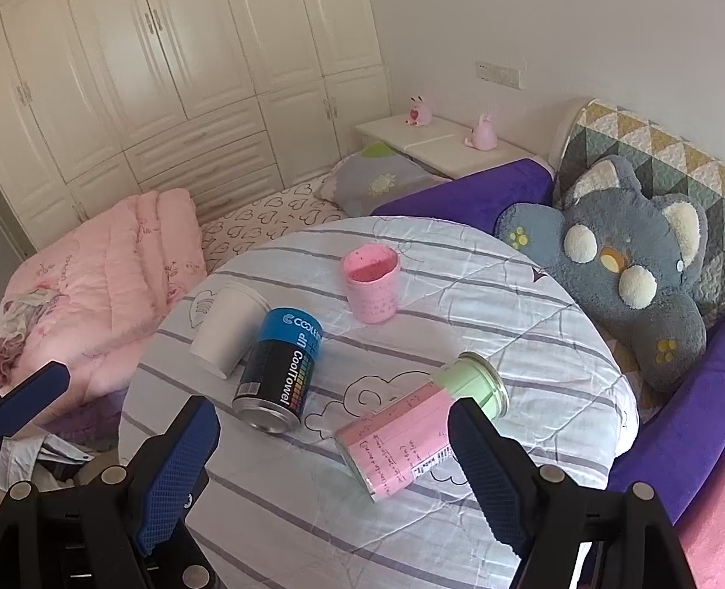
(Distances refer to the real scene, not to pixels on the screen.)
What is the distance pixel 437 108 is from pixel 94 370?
6.046 ft

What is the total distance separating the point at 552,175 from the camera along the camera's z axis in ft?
3.026

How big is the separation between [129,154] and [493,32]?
6.133 feet

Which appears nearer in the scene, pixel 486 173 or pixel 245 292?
pixel 245 292

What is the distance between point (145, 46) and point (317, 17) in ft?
3.104

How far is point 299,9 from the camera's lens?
150.1cm

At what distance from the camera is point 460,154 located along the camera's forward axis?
51.48 inches

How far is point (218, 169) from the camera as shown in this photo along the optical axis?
6.068 feet

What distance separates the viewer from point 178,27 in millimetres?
1290

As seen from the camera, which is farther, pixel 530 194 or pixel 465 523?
pixel 530 194

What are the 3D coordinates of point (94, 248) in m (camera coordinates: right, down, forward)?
(-0.988, -0.185, 1.058)

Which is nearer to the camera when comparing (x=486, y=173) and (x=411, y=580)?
(x=411, y=580)

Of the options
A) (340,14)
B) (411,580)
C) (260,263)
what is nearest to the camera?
(411,580)

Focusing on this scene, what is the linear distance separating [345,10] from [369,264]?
6.571 feet

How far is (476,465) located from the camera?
0.091m

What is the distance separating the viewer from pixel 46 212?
1436 millimetres

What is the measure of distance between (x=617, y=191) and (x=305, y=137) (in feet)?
5.734

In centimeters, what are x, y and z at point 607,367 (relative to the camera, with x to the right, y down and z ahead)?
(26.6, 7.4, 31.6)

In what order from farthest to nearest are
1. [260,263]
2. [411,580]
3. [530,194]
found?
[530,194]
[260,263]
[411,580]

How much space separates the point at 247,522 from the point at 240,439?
0.287 ft

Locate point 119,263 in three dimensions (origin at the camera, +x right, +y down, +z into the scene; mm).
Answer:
(-771, -110, 960)

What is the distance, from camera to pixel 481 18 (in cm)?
108.2

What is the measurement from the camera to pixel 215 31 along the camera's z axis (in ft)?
4.580
